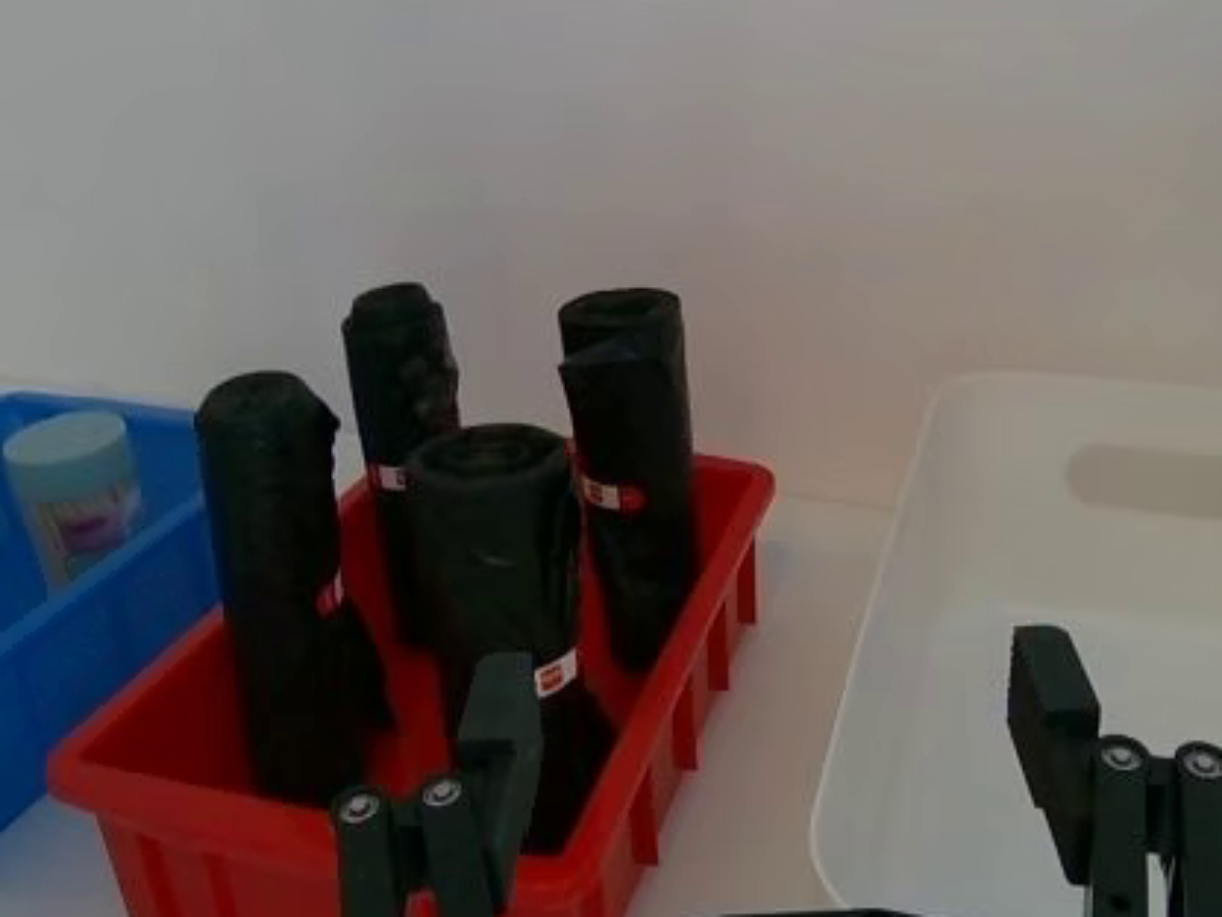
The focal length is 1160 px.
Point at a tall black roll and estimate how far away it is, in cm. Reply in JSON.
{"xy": [494, 498], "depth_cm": 32.2}
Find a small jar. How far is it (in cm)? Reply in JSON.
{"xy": [69, 462], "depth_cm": 50.1}
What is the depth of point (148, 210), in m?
0.679
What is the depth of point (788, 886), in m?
0.390
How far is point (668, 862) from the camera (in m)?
0.400
